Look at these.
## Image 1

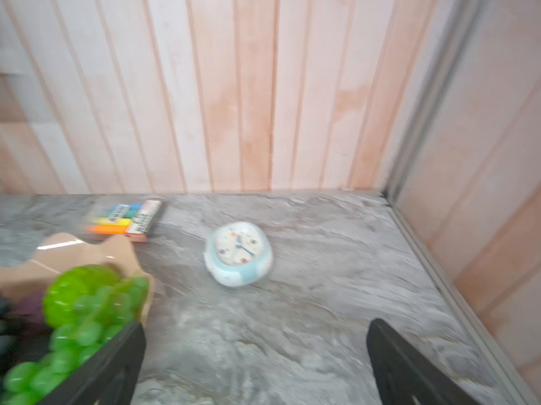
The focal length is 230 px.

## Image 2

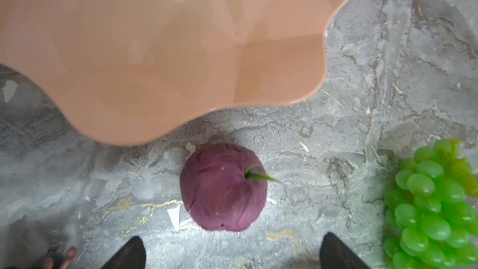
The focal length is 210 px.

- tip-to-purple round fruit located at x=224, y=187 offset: left 0.3cm, up 0.4cm, forward 3.2cm
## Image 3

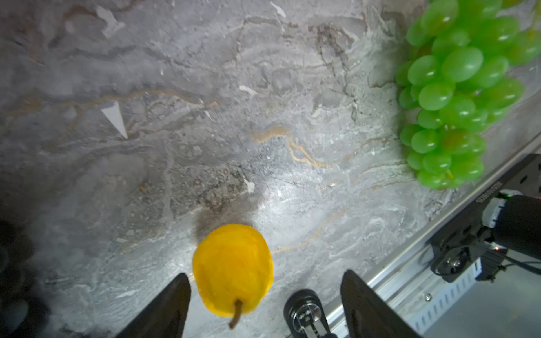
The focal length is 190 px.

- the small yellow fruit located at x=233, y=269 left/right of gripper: left
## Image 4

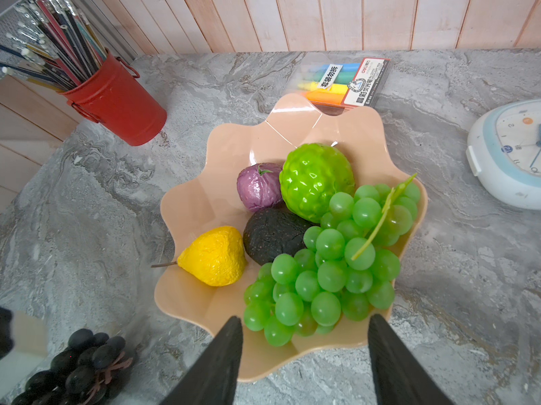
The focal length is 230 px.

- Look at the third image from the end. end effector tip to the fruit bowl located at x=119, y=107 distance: 7.8cm
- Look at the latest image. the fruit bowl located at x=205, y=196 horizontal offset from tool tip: left 11.2cm
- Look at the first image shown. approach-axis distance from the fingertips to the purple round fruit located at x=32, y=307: 12.6cm
